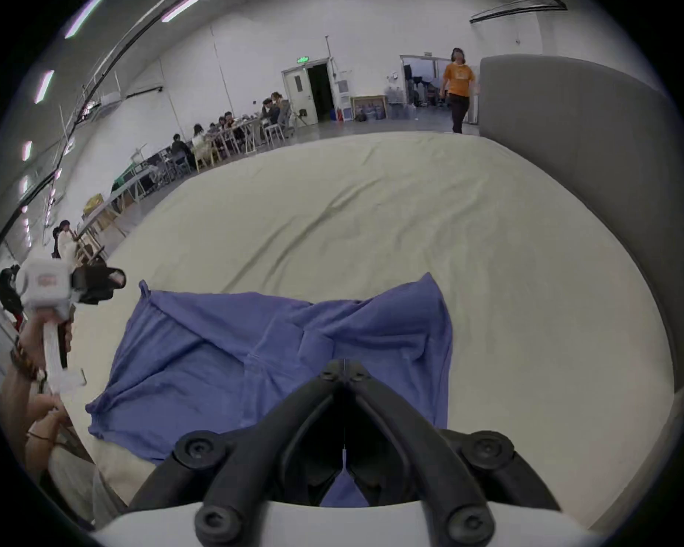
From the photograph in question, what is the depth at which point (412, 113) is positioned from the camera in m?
4.617

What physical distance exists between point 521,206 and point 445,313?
1.257ft

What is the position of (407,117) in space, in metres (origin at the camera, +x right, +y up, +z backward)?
(1.868, 4.478, -4.754)

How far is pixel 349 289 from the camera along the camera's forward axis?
0.874 ft

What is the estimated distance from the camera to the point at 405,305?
0.703 ft

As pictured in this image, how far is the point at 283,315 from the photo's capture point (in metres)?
0.240

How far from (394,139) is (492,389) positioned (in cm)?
95.9

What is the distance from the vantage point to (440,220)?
0.341m

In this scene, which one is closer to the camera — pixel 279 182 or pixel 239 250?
pixel 239 250

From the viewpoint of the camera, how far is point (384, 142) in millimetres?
770

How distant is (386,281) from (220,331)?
0.225 metres

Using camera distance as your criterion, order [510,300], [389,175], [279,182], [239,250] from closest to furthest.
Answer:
[510,300] < [239,250] < [389,175] < [279,182]

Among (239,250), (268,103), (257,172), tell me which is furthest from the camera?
(268,103)

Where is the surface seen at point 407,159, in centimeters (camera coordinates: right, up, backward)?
(20.7, 36.5, -58.6)

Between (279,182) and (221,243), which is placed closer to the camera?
(221,243)

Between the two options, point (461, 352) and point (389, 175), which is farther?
point (389, 175)

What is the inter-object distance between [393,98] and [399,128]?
189.9 centimetres

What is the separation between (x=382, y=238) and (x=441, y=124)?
612.3 cm

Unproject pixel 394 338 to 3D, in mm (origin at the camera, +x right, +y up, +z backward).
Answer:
(52, -65, -201)

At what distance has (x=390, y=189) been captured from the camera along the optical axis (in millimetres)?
444

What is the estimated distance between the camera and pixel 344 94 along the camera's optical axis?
4815mm

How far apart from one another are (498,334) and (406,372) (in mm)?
121

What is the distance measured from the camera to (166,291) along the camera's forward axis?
325 mm
